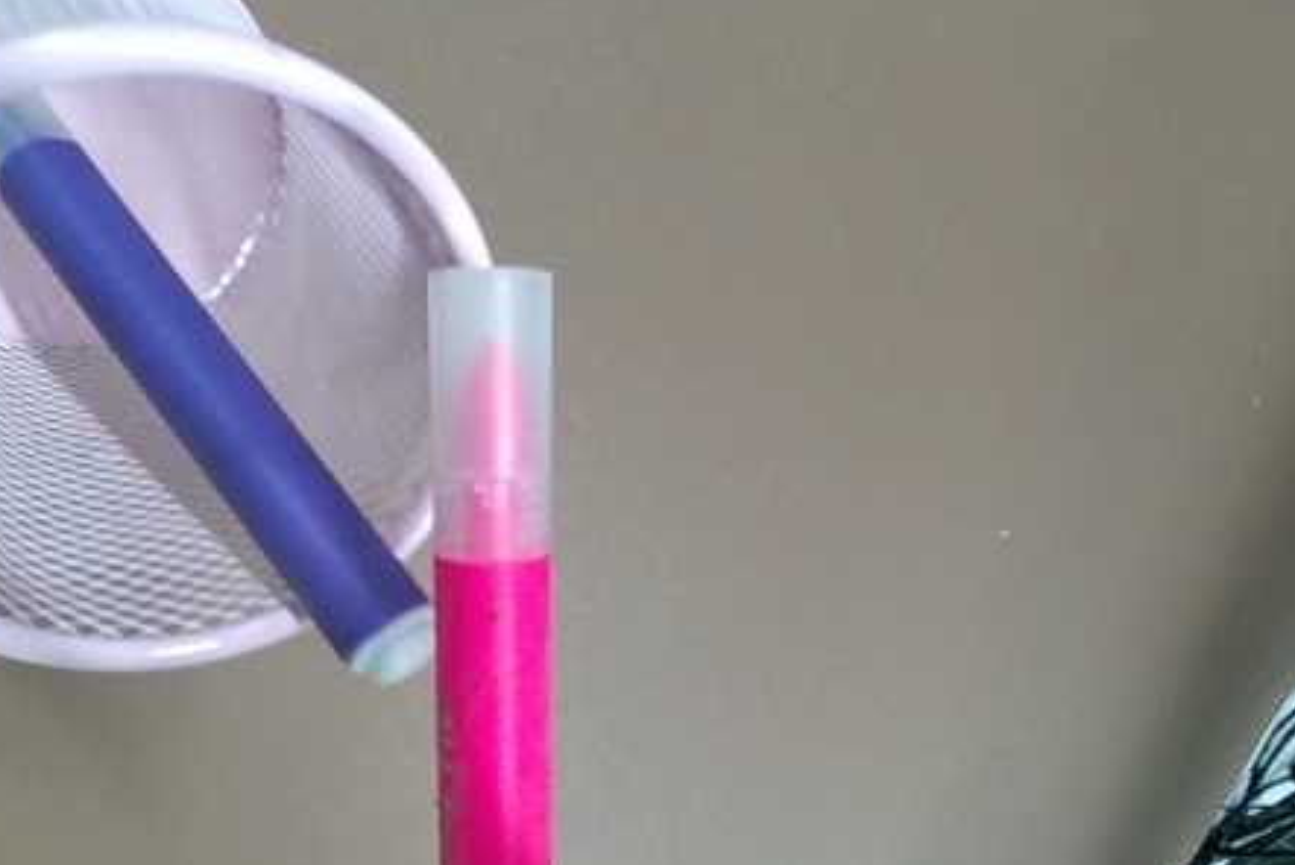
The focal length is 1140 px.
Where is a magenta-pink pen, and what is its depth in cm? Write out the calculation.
Pixel: (493, 584)
Edge pixels: (439, 754), (553, 752)
Size in the image = √((553 − 439)² + (754 − 752)²) = 114 px
Real size ≈ 1.4 cm
Depth = focal length × real size / size in the image = 1140 × 1.4 / 114 = 14.0 cm
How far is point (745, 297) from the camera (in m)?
0.310
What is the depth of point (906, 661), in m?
0.472
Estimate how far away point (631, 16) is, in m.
0.246
